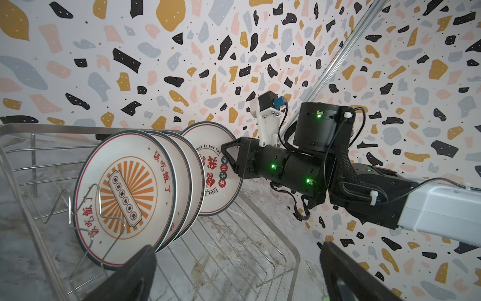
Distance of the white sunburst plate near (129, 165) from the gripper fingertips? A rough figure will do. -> About 233 mm
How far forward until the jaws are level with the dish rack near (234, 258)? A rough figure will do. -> About 188 mm
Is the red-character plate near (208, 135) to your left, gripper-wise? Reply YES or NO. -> YES
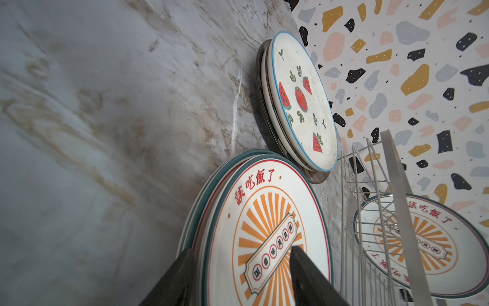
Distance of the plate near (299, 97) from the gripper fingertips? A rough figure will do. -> About 248 mm
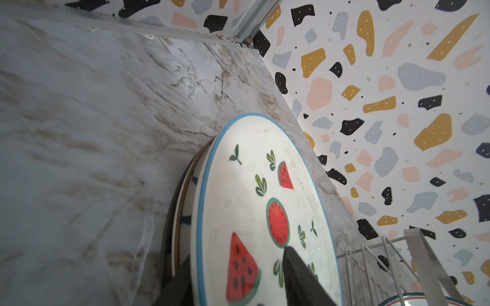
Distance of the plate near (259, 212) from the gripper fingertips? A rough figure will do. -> About 54 mm
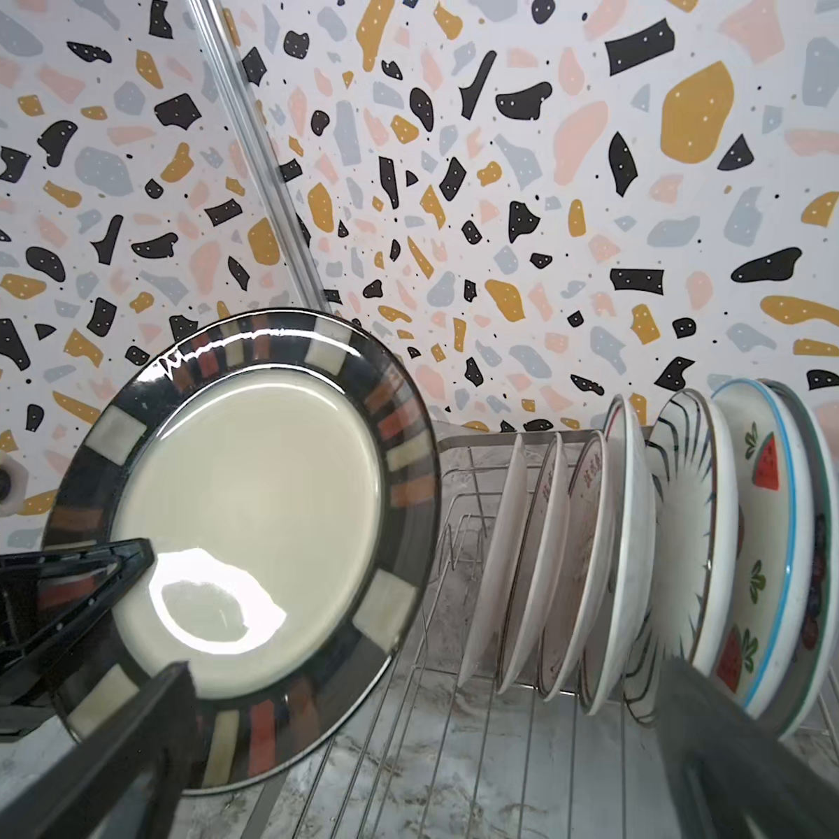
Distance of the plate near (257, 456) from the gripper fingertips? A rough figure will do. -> About 191 mm
